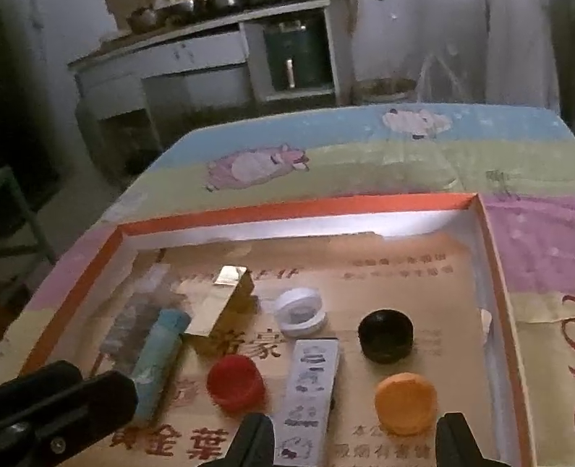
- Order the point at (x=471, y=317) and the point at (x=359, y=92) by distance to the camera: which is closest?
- That's the point at (x=471, y=317).
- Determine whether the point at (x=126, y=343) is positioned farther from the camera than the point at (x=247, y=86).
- No
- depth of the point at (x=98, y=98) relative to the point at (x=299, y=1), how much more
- That's about 0.45 meters.
